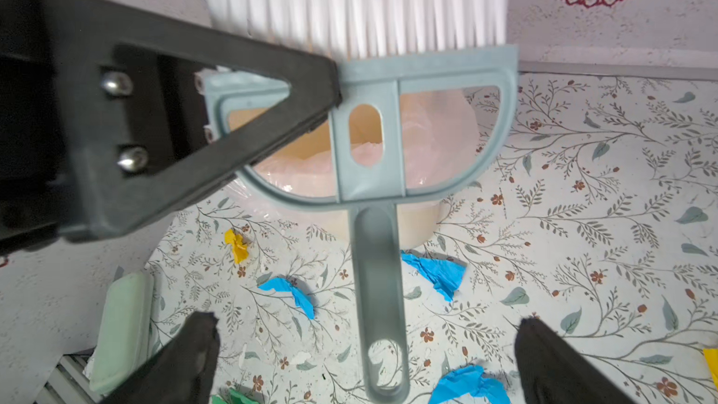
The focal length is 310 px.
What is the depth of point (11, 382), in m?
0.53
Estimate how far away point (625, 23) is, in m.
0.47
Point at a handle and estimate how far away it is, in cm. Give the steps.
Location: (377, 274)
Edge pixels: (357, 307), (403, 303)
Size in the image = sqrt((403 - 357)^2 + (307 - 303)^2) = 46 px
Physical size: about 1.8 cm
Depth = focal length * physical size / size in the image = 310 * 1.8 / 46 = 12.1 cm
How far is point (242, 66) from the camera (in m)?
0.09
